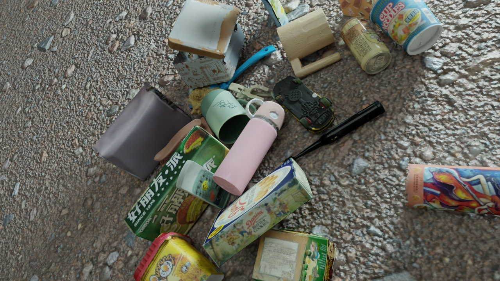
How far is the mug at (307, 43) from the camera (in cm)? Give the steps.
Edge pixels: (298, 18), (320, 69)
Physical size ≈ 12.1 cm
Size in pixels = √((320 - 298)² + (69 - 18)²) = 56 px
Focal length ≈ 360 px
Depth = focal length · physical size / size in pixels = 360 · 12.1 / 56 = 77.8 cm
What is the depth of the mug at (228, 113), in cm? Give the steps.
Edge pixels: (206, 94), (237, 138)
Physical size ≈ 11.9 cm
Size in pixels = √((237 - 206)² + (138 - 94)²) = 54 px
Depth = focal length · physical size / size in pixels = 360 · 11.9 / 54 = 79.3 cm
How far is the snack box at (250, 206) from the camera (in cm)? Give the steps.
Edge pixels: (205, 249), (305, 174)
Physical size ≈ 21.4 cm
Size in pixels = √((305 - 205)² + (249 - 174)²) = 125 px
Depth = focal length · physical size / size in pixels = 360 · 21.4 / 125 = 61.6 cm
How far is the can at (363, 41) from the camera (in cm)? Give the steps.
Edge pixels: (348, 19), (383, 70)
Physical size ≈ 12.2 cm
Size in pixels = √((383 - 348)² + (70 - 19)²) = 62 px
Depth = focal length · physical size / size in pixels = 360 · 12.2 / 62 = 70.8 cm
